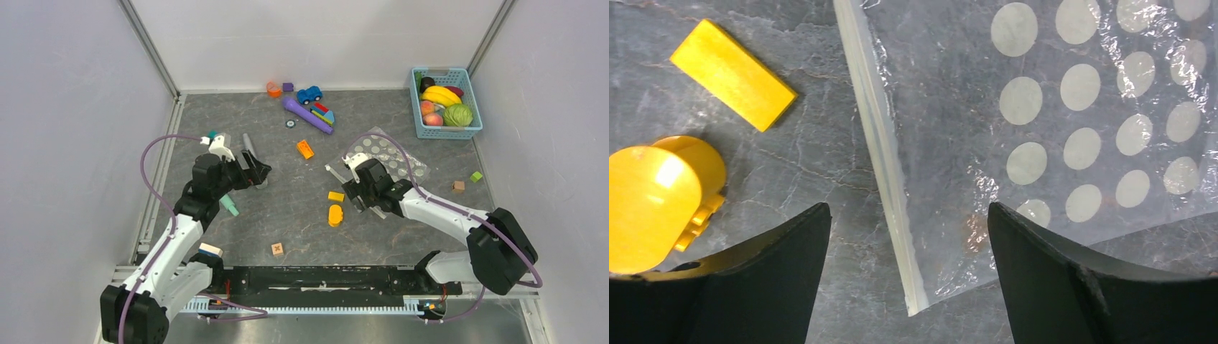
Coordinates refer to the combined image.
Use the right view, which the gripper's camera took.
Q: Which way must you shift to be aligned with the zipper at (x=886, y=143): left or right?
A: left
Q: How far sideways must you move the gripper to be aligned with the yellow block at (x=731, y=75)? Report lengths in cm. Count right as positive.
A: -8
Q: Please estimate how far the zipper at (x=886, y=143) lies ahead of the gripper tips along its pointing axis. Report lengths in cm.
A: 5
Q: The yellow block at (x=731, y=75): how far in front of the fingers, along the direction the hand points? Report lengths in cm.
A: 5
